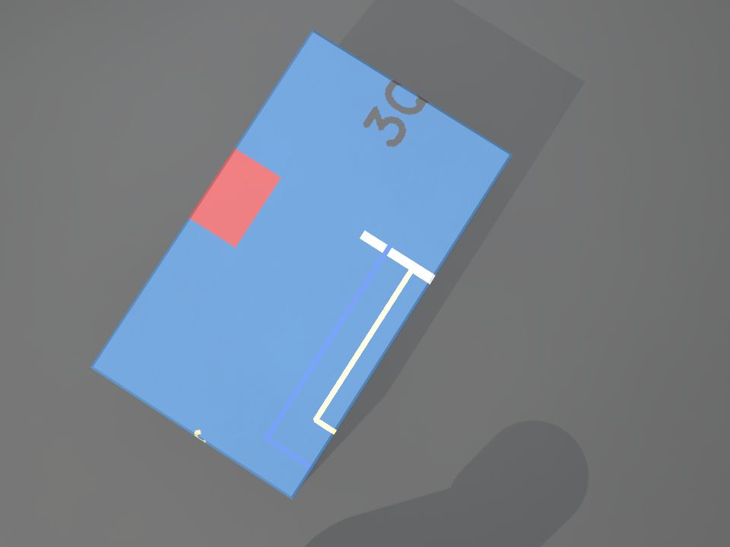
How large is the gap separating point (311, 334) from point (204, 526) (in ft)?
0.275

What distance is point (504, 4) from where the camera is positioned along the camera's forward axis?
376 mm

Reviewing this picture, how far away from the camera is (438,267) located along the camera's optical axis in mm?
326

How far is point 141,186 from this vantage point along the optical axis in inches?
14.65

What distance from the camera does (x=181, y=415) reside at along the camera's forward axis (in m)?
0.323

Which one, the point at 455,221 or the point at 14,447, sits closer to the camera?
the point at 455,221

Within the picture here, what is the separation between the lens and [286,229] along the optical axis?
32.7 cm

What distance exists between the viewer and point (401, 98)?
1.083 ft

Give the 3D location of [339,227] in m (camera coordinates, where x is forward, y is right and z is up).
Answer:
(0.327, -0.008, 0.014)

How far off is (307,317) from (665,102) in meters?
0.146

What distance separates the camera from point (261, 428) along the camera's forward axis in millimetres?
322

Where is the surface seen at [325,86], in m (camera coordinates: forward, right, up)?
(0.331, -0.012, 0.056)

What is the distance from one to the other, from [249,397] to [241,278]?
3.5 cm

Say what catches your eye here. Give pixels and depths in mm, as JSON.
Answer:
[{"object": "box", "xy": [302, 264], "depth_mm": 326}]

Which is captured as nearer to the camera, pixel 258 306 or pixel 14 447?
pixel 258 306

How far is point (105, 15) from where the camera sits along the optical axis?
377 millimetres

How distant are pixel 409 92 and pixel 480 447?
0.119m
